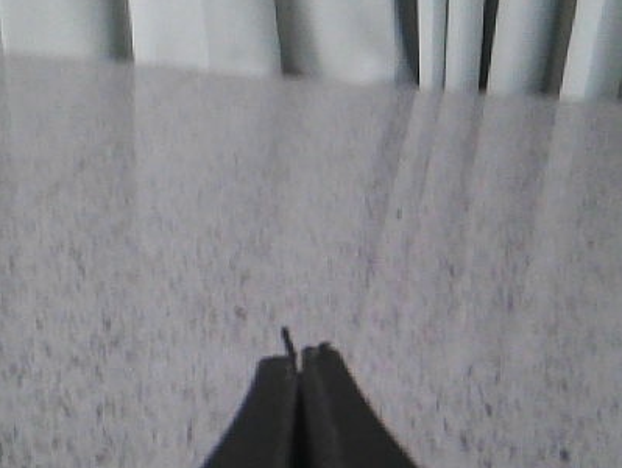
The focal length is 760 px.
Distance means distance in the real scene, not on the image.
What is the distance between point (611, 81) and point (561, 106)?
0.07 meters

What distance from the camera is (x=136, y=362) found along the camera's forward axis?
10.53 inches

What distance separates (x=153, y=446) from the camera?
0.23m

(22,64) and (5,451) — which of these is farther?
(22,64)

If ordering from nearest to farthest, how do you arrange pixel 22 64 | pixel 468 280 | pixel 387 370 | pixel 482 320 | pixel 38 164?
pixel 387 370 → pixel 482 320 → pixel 468 280 → pixel 38 164 → pixel 22 64

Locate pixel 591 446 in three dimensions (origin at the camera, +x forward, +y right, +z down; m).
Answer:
(0.240, 0.086, 0.065)

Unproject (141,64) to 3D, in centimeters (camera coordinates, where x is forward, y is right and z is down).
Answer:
(64.8, -14.6, -14.5)

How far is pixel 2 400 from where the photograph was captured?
247 mm

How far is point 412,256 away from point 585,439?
0.407ft

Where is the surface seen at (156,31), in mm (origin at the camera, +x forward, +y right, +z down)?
(654, -134, -175)

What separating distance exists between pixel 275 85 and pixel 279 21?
3.05 inches

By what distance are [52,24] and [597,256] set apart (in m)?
0.51

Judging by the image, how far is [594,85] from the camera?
61.4 centimetres

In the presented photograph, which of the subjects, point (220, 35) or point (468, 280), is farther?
point (220, 35)

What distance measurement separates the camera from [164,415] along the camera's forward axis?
243mm

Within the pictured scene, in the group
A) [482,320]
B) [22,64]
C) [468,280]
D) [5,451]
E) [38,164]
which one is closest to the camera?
[5,451]

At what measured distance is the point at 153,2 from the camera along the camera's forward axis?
0.64 metres

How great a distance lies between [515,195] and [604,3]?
0.834ft

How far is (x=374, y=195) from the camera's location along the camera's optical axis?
41.0cm

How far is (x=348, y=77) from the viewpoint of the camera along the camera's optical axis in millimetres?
682

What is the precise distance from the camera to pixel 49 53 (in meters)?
0.67

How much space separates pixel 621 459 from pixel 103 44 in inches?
22.35

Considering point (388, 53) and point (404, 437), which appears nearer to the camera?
point (404, 437)
